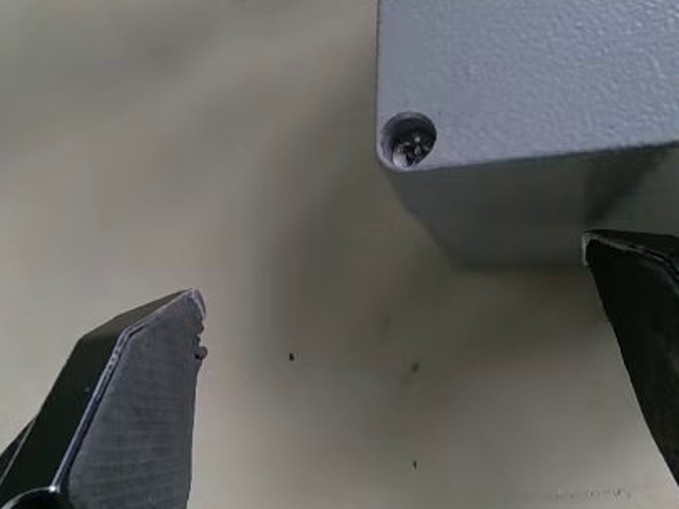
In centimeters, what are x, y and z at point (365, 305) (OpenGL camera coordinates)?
(0.6, -1.1, -14.2)

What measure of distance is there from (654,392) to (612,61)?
4.2 cm

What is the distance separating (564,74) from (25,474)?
7.5 centimetres

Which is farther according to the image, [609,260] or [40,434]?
[609,260]

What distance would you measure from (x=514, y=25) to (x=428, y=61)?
1.2 centimetres

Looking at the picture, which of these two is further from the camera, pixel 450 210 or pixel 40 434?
pixel 450 210

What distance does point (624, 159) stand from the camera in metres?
0.079

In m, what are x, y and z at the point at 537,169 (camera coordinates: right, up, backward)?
(0.026, 0.011, -0.084)

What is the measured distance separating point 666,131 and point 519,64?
20 millimetres

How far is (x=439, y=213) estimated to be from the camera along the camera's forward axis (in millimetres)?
104

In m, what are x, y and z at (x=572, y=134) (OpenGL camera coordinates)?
(0.028, 0.015, -0.079)

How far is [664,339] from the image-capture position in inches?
3.11

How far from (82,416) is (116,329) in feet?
0.053

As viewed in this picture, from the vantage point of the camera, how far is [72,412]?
6.9 centimetres

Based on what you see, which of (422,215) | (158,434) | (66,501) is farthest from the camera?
(422,215)

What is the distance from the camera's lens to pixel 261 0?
0.183 meters

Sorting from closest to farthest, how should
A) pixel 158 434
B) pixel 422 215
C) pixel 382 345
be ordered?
pixel 158 434
pixel 422 215
pixel 382 345

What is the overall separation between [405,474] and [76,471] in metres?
0.078

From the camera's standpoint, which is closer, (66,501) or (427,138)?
(66,501)

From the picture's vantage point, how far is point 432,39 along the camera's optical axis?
0.294ft

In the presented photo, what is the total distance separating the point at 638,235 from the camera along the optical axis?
0.305 ft

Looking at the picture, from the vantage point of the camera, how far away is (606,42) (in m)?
0.080

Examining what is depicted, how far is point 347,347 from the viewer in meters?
0.141
